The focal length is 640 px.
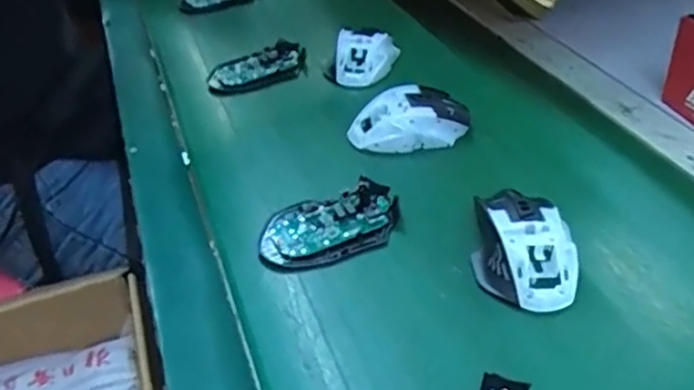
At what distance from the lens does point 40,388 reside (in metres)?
0.686

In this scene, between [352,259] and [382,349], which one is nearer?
[382,349]

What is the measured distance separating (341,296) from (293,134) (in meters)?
0.218

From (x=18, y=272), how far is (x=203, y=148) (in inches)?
16.14

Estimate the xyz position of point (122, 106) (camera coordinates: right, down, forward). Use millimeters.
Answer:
(-248, -98, 702)

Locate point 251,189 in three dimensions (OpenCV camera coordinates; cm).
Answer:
(-8.5, -0.4, 56.8)

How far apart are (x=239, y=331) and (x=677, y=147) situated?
0.425 m

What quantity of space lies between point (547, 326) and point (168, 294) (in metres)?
0.271

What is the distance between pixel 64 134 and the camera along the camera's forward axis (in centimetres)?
81.1

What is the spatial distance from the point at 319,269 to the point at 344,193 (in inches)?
2.88

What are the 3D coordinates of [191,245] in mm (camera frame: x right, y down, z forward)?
(-125, 41, 510)

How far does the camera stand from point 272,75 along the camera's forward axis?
717 millimetres

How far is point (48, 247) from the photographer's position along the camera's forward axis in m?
0.831

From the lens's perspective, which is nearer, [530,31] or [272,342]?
[272,342]

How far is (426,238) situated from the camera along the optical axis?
49.7cm

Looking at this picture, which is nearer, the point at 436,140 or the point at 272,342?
the point at 272,342

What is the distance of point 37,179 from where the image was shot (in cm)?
79.2

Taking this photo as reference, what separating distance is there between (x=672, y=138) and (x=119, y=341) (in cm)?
62.0

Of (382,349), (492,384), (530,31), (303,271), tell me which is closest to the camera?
(492,384)

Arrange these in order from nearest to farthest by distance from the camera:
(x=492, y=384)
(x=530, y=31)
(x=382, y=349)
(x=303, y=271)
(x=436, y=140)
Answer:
(x=492, y=384) < (x=382, y=349) < (x=303, y=271) < (x=436, y=140) < (x=530, y=31)

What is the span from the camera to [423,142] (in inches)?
23.24

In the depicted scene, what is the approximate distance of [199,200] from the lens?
0.562m

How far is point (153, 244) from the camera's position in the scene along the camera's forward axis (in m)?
0.508
